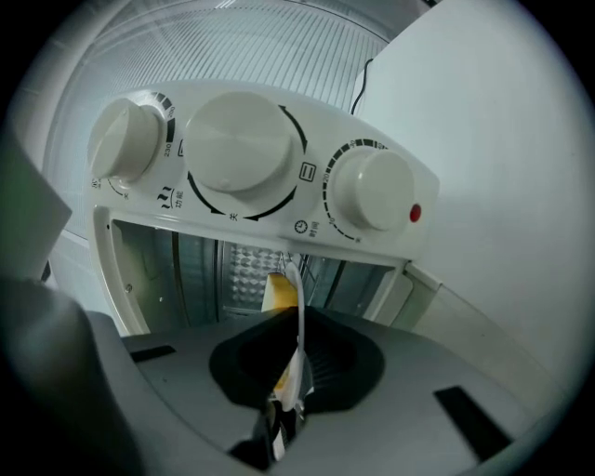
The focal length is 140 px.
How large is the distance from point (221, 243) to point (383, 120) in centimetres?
45.5

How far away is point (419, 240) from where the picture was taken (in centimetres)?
10.1

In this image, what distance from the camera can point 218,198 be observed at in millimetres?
66

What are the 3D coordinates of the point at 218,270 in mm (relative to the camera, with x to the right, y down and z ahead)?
(-228, 94, 362)

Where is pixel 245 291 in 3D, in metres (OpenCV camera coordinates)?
(-0.160, 0.163, 0.391)

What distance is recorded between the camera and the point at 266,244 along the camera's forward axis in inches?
3.31

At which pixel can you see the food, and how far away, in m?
(277, 291), 0.109 m

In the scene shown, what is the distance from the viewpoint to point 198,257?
0.340m

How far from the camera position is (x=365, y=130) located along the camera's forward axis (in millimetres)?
72

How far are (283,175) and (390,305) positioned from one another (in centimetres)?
15.8

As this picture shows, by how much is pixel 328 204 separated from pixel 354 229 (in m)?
0.024

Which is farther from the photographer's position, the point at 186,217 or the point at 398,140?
the point at 398,140

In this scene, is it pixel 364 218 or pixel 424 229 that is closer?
pixel 364 218

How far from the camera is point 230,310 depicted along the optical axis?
1.334ft

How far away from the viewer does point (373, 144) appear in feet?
0.243

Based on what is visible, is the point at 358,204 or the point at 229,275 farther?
the point at 229,275

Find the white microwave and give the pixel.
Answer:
[243, 176]

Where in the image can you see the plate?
(297,283)

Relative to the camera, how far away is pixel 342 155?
0.072 m

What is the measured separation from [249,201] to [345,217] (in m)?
0.055
